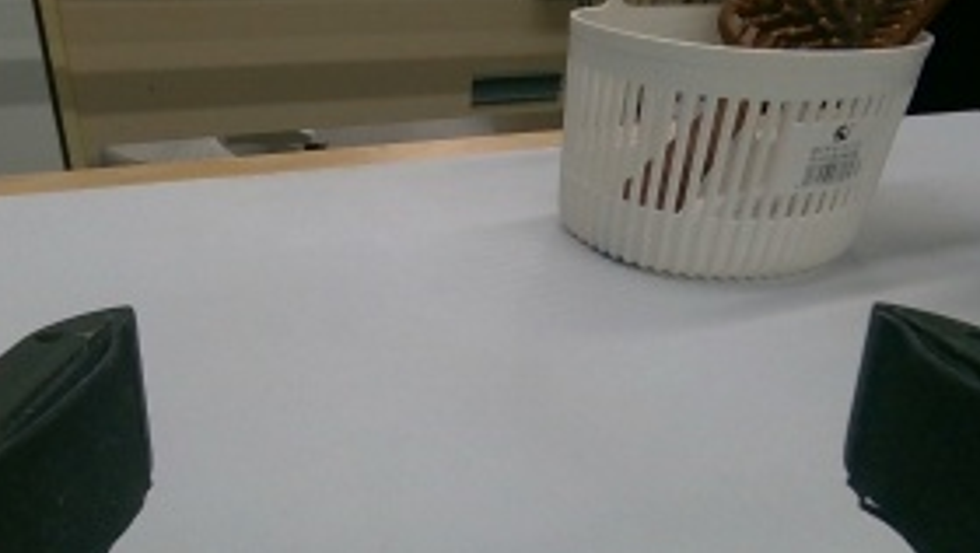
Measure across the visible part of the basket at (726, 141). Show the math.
Actual size ≈ 14.5 cm
Opposite edges: (572, 34), (884, 158)
Size in the image = √((884 − 572)² + (158 − 34)²) = 336 px
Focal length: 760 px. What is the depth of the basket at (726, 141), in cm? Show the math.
Distance = focal length × actual size / size in the image = 760 × 14.5 / 336 = 32.8 cm
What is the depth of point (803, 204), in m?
0.320
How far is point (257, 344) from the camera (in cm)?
28.3
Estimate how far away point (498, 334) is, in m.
0.295
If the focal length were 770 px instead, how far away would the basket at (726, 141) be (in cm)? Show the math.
Distance = focal length × actual size / size in the image = 770 × 14.5 / 336 = 33.2 cm
